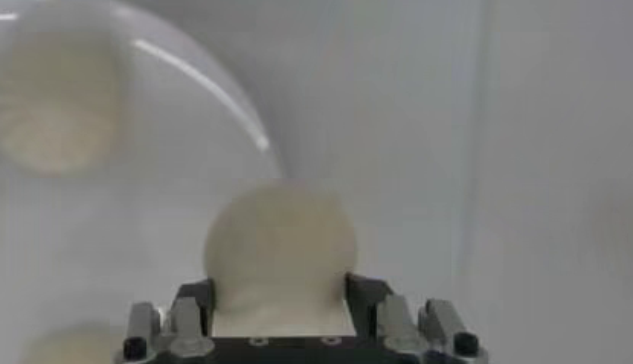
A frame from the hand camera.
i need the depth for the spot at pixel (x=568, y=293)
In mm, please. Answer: 394
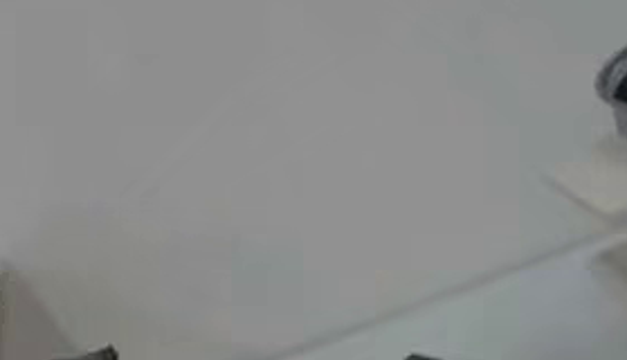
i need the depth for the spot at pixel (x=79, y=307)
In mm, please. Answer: 700
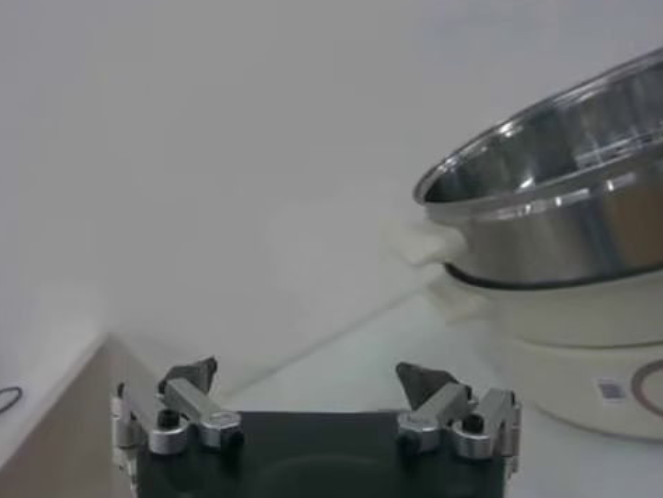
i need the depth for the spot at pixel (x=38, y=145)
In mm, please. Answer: 635
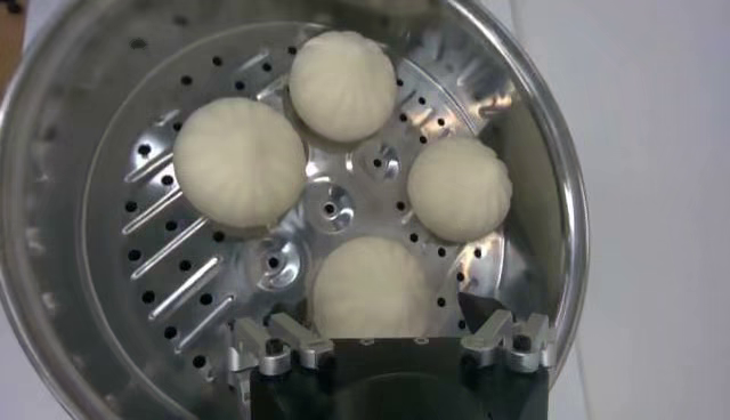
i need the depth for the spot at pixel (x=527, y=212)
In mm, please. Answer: 251
